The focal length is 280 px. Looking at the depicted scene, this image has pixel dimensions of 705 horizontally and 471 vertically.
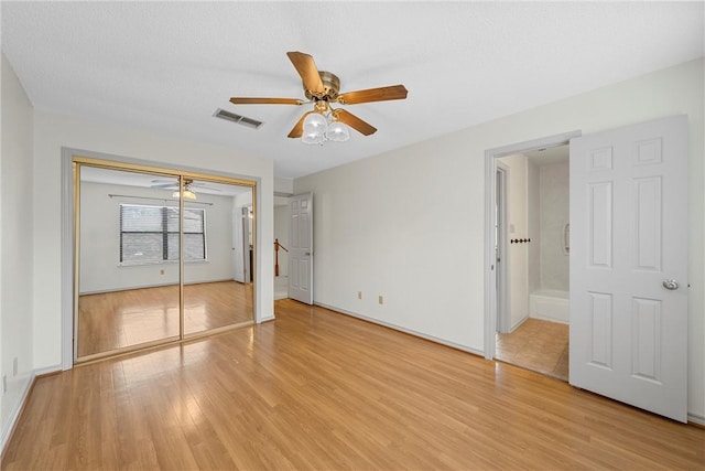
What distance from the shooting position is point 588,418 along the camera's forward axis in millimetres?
1997

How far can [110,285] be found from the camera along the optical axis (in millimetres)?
3145

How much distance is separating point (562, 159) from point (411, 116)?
333cm

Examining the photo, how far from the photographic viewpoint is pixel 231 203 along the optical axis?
158 inches

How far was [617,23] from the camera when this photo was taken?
1598mm

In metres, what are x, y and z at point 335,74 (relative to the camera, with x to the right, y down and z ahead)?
(-0.13, -1.18, 2.05)

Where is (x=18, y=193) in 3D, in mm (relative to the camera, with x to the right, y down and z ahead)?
(-2596, -325, 2164)

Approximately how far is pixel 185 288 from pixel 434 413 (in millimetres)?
3235

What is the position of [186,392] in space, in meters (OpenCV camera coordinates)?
(-1.40, 1.32, 2.35)

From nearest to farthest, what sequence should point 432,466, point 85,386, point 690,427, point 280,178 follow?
point 432,466
point 690,427
point 85,386
point 280,178

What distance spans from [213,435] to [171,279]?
7.51ft

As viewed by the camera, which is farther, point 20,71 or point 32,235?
point 32,235

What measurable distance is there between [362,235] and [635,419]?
3346 mm

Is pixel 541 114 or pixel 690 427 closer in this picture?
pixel 690 427

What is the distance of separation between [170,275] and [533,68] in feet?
14.0

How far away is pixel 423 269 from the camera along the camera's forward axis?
3.60 meters

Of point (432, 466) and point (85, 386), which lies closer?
point (432, 466)

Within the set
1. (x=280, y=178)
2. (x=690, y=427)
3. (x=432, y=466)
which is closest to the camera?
(x=432, y=466)

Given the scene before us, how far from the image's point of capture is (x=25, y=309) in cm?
237

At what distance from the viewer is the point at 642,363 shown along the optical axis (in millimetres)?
2072

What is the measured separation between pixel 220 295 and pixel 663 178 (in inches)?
185

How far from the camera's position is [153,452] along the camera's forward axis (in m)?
1.69

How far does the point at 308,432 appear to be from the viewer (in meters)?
1.86
